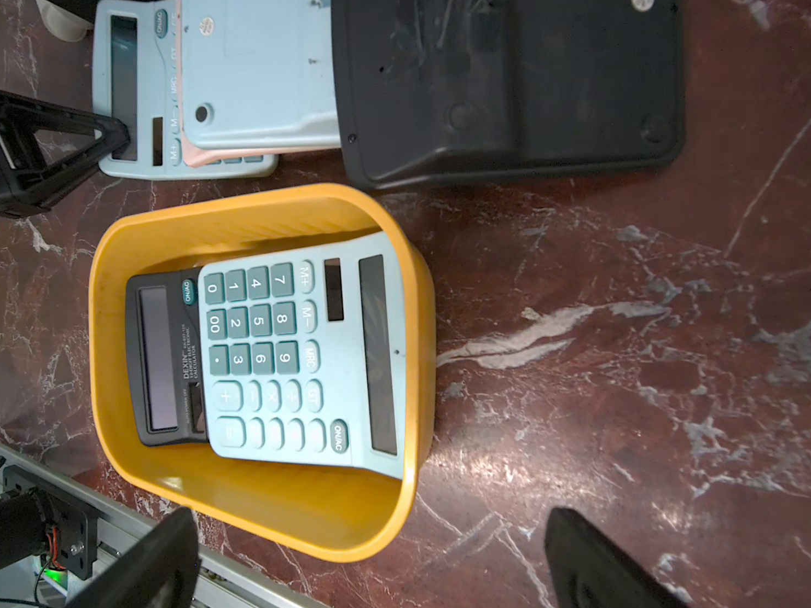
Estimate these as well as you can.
> how far do I still have to push forward to be even with the light blue calculator at (135, 51)
In inches, please.
Approximately 10.7 inches
> How far is the shallow yellow-orange plastic storage box at (329, 510) in front of your fingers, counting only the direction they point (inches)?
Approximately 2.8 inches
> Tell me the sideways distance I'd have to cover to line up with the light blue calculator at (135, 51). In inches, please.
Left by 7.1 inches
> State the lateral offset of the shallow yellow-orange plastic storage box at (329, 510) with respect to the gripper tips. In inches, please.
Left by 0.9 inches
